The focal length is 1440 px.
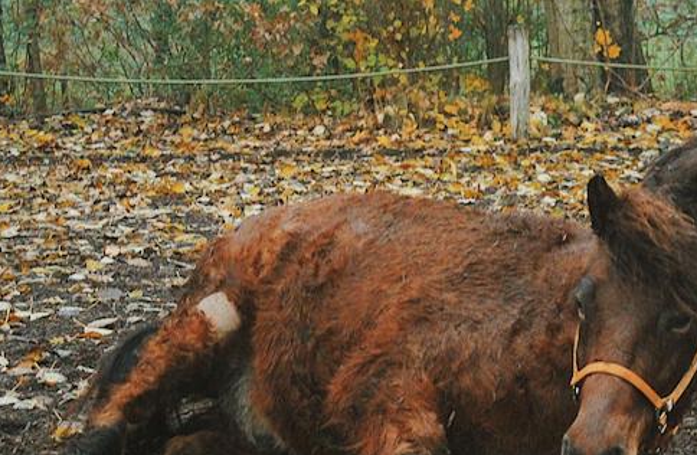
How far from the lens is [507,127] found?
49.8 ft

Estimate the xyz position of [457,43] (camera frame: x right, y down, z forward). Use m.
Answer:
(1.39, -2.35, 18.34)

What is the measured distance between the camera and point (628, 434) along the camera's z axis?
3.97 metres

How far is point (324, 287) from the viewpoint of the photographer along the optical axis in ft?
17.7

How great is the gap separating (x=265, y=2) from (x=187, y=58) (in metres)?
1.45

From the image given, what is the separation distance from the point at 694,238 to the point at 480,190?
25.6 ft

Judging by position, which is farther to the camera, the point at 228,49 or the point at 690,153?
the point at 228,49

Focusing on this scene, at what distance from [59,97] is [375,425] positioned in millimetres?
16593

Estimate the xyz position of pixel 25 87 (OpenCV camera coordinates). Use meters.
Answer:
(-4.49, -1.97, 20.48)

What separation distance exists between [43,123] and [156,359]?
43.8 ft

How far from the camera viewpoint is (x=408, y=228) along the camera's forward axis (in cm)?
550

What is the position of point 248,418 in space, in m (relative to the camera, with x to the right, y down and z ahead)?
(-0.37, 0.72, 5.53)

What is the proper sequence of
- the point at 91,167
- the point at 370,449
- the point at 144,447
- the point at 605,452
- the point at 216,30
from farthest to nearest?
the point at 216,30 → the point at 91,167 → the point at 144,447 → the point at 370,449 → the point at 605,452

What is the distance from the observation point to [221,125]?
17.2 m

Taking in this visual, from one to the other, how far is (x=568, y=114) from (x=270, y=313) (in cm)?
1049

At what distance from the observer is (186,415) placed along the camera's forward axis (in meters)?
5.99

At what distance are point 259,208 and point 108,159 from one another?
403 cm

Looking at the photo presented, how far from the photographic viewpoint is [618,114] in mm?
15666

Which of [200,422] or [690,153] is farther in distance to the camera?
[200,422]

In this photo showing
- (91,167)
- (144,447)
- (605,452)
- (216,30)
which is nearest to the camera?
(605,452)

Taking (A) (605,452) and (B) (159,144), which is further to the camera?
(B) (159,144)

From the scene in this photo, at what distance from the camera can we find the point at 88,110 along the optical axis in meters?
19.0

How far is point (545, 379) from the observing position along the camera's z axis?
4531mm
